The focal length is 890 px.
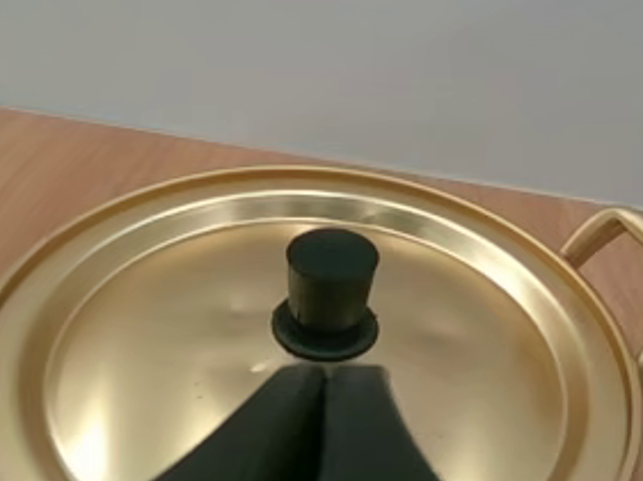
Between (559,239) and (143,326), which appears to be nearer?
(143,326)

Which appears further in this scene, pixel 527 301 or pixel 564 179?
pixel 564 179

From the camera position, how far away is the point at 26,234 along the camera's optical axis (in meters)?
0.380

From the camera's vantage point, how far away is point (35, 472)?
0.196 m

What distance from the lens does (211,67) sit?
42.8cm

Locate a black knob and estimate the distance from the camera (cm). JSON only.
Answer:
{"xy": [328, 294], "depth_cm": 21.3}

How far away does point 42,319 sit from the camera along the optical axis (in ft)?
0.768

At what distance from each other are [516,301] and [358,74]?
18.6cm

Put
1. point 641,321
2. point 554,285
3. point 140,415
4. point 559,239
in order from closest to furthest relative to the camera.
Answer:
point 140,415 < point 554,285 < point 641,321 < point 559,239

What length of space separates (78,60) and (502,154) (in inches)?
8.24

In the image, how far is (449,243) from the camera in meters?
0.282

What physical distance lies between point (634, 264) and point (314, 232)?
0.222 meters

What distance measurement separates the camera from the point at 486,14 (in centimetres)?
38.8

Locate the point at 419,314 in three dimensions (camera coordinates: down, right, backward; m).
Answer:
(0.020, 0.027, -0.244)

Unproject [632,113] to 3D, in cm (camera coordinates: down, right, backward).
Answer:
(-6.0, 14.7, -40.4)

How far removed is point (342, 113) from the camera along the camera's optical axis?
431 millimetres

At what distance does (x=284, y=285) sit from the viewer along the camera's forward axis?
0.801 ft

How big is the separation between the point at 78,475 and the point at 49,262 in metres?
0.071

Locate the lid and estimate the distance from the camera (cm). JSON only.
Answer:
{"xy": [170, 374], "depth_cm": 22.1}
